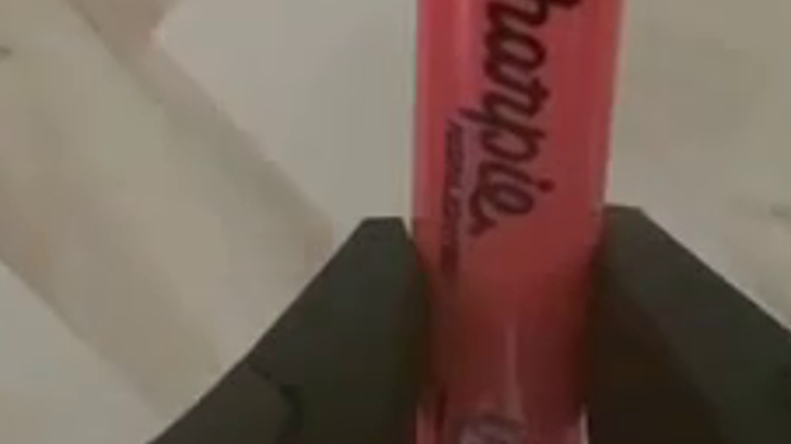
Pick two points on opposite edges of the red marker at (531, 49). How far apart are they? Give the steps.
True size ≈ 1.5 cm
Opposite edges: (421, 47), (613, 51)
Size in pixels = √((613 − 421)² + (51 − 47)²) = 192 px
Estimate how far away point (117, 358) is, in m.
0.208
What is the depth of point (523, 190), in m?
0.091
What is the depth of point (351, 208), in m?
0.194
